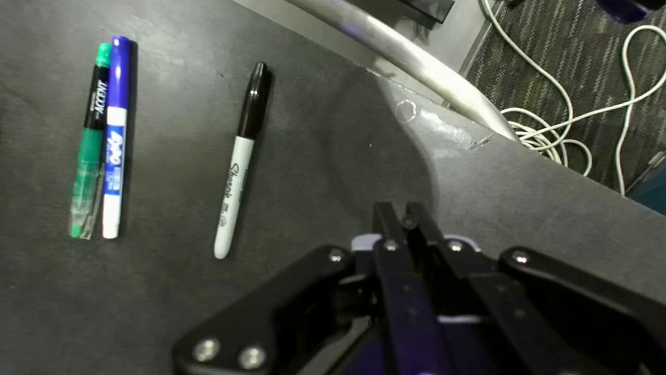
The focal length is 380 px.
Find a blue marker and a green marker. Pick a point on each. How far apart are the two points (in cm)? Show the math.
Blue marker: pixel (118, 74), depth ≈ 24.9 cm
Green marker: pixel (86, 193), depth ≈ 26.1 cm
Offset in the image plane ≈ 8.3 cm
Depth offset = 26.1 - 24.9 = 1.2 cm
Straight-line distance = sqrt(offset in the image plane^2 + depth offset^2) = sqrt(8.3^2 + 1.2^2) = 8.4 cm
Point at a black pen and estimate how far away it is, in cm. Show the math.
Pixel: (262, 77)
Opposite edges: (218, 258), (264, 64)
Size in pixels = sqrt((264 - 218)^2 + (258 - 64)^2) = 199 px
Actual size ≈ 13.4 cm
Distance from the camera = focal length * actual size / size in pixels = 380 * 13.4 / 199 = 25.6 cm
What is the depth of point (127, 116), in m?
0.261
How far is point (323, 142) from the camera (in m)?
0.262
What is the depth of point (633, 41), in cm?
106.3
